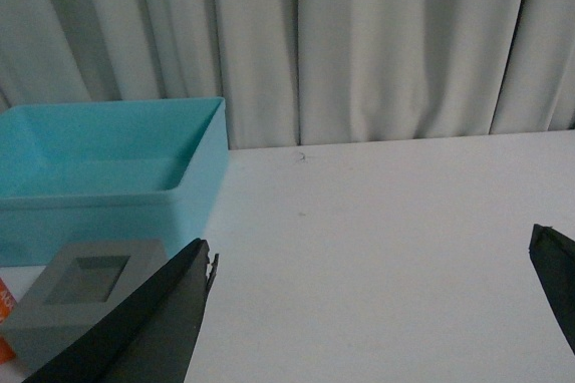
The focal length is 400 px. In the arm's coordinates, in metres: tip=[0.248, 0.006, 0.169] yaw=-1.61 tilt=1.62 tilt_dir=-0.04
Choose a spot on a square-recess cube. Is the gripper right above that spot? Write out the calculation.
Square-recess cube: pixel (90, 277)
Going straight down, the gripper lands: below the picture
Gap right in the picture: about -0.218 m
Gap up in the picture: about 0.181 m
Picture right, in the arm's axes = (cos(yaw), sin(yaw)) = (cos(-1.61), sin(-1.61)) = (-0.039, -0.999)
Picture up, in the arm's axes = (-sin(yaw), cos(yaw)) = (0.999, -0.039)
Move = gap right * picture right + gap up * picture up = -0.218 * (-0.039, -0.999) + 0.181 * (0.999, -0.039) = (0.189, 0.211) m
Goal = tip + move = (0.248, 0.006) + (0.189, 0.211) = (0.437, 0.217) m
Distance to move = sqrt(0.189^2 + 0.211^2) = 0.283 m
Lined up (within 0.02 m)? 0.283 >= 0.02, so no
